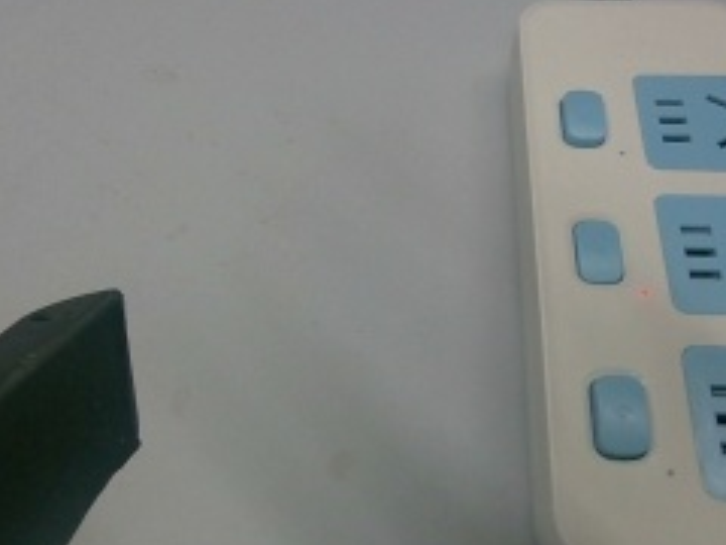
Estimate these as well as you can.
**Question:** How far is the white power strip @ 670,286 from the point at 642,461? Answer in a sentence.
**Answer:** The real-world distance between the white power strip @ 670,286 and the point at 642,461 is approximately 4.4 cm.

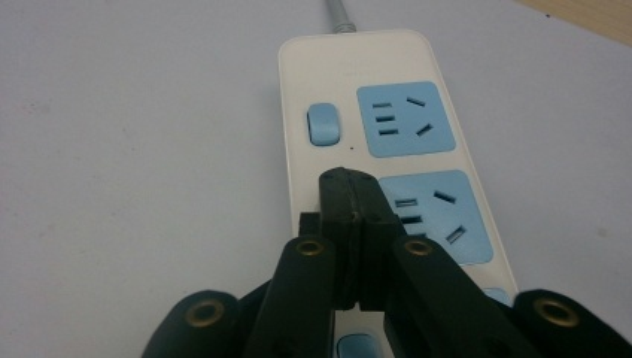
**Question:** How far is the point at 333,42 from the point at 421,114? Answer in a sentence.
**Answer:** The real-world distance between the point at 333,42 and the point at 421,114 is approximately 5.3 cm.

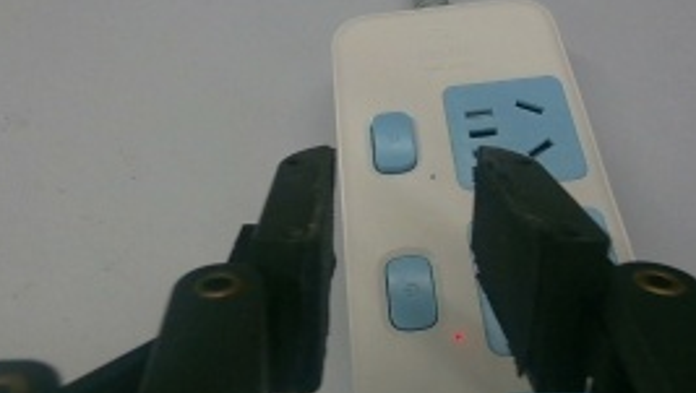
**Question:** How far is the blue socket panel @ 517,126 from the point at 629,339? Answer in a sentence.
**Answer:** The real-world distance between the blue socket panel @ 517,126 and the point at 629,339 is approximately 9.8 cm.

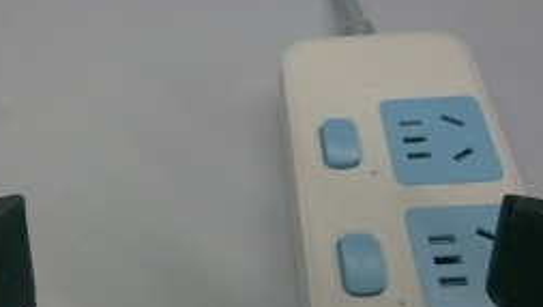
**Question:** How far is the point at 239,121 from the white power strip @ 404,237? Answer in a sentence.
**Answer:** The real-world distance between the point at 239,121 and the white power strip @ 404,237 is approximately 8.8 cm.

